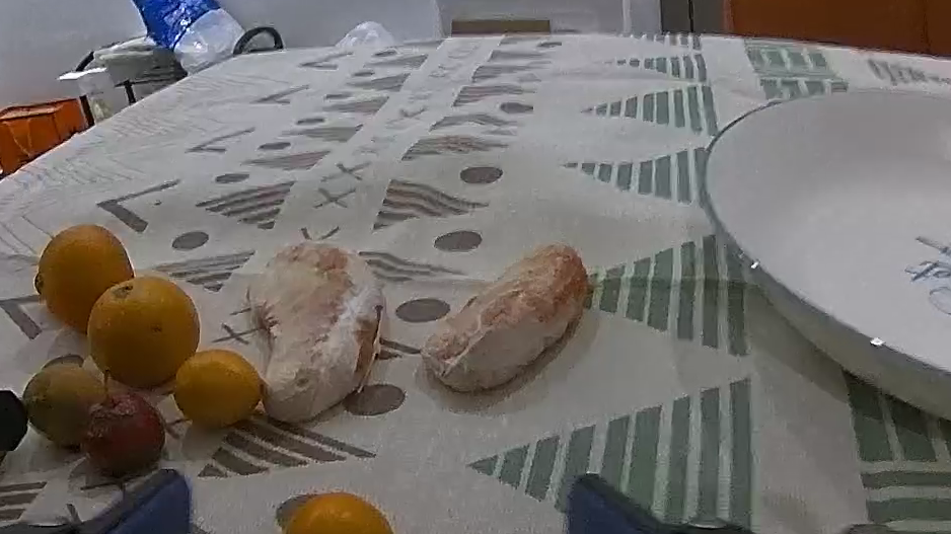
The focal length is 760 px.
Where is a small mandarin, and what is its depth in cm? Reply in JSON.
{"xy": [217, 388], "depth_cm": 21.9}
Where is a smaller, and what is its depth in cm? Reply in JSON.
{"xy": [508, 319], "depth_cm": 21.7}
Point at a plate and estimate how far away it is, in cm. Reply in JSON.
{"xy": [862, 199], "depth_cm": 25.3}
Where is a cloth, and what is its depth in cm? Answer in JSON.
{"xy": [609, 432], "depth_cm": 19.3}
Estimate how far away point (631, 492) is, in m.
0.174
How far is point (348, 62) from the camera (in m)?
0.556
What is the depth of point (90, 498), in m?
0.206
